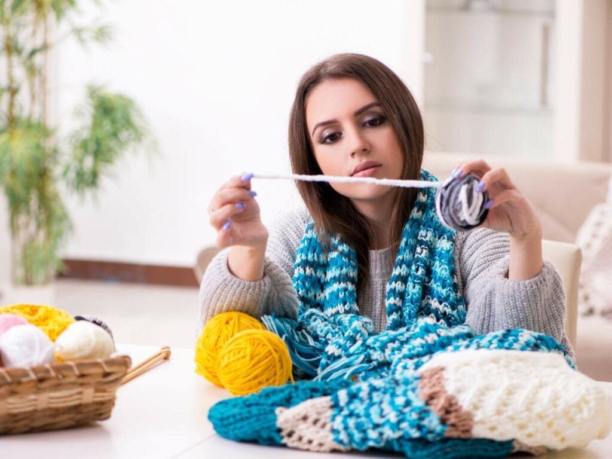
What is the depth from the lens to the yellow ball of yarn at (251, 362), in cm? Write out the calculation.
Edge pixels: (218, 363), (292, 363)
Actual span parallel to the image plane ≈ 9.1 cm
Span in the image = 292 - 218 = 74 px
Focal length ≈ 1270 px
Depth = focal length · actual span / span in the image = 1270 · 9.1 / 74 = 156.2 cm
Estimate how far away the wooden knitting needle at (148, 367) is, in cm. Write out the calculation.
Edge pixels: (120, 383), (171, 349)
Actual span parallel to the image plane ≈ 8.0 cm
Span in the image = √((171 - 120)² + (383 - 349)²) = 61 px
Depth = focal length · actual span / span in the image = 1270 · 8.0 / 61 = 166.6 cm
